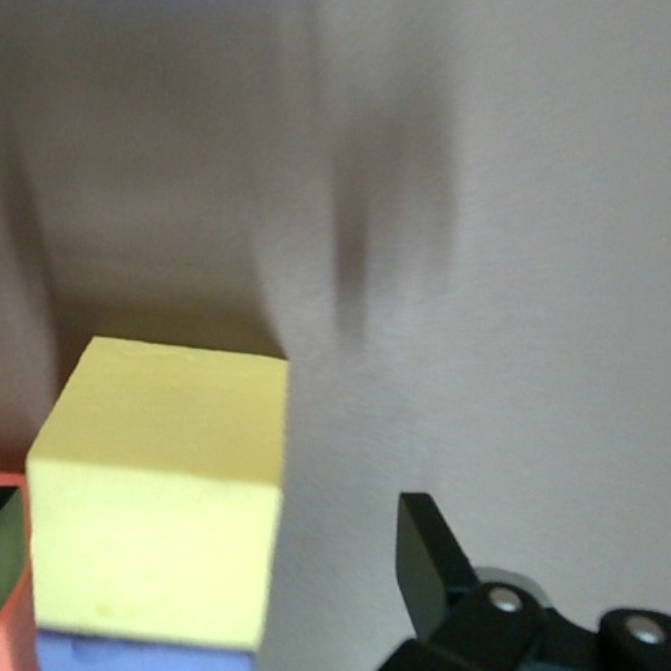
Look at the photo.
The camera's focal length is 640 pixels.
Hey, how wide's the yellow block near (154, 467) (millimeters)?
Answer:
57
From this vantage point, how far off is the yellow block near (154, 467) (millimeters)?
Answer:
142
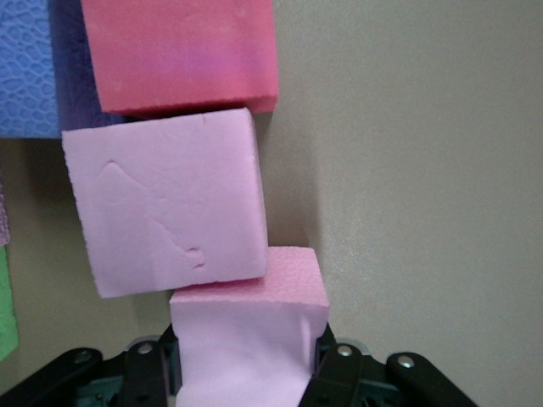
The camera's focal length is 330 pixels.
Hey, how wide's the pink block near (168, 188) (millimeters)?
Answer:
63
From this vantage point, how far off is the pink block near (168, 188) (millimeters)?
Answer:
112
